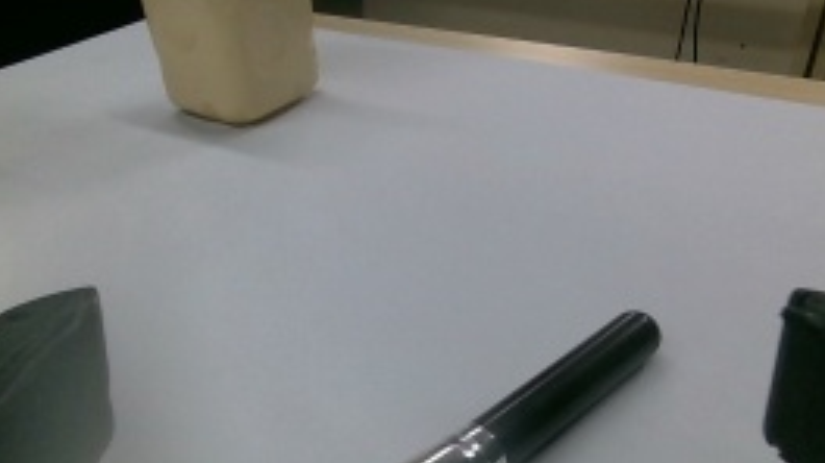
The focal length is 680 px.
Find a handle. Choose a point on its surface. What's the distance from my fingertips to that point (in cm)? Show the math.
Where the fingertips would meet: pixel (427, 304), depth ≈ 11.2 cm
Handle: pixel (542, 408), depth ≈ 19.3 cm
Forward = object depth - fingertip depth = 19.3 - 11.2 = 8.1 cm
Right of the fingertips ≈ 3.9 cm
Down from the fingertips ≈ 3.4 cm
Straight-line distance = √(forward² + right² + down²) = √(8.1² + 3.9² + 3.4²) = 9.6 cm
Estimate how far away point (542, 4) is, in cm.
151.3
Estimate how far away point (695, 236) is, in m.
0.28
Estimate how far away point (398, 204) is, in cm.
32.3
